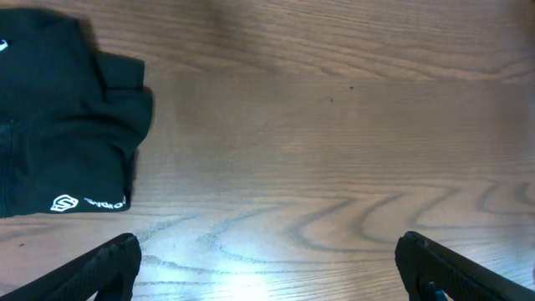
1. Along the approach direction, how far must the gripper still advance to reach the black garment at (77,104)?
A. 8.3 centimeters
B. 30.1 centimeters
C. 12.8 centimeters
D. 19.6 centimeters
D.
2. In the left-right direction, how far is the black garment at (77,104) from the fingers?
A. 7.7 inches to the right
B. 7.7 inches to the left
B.
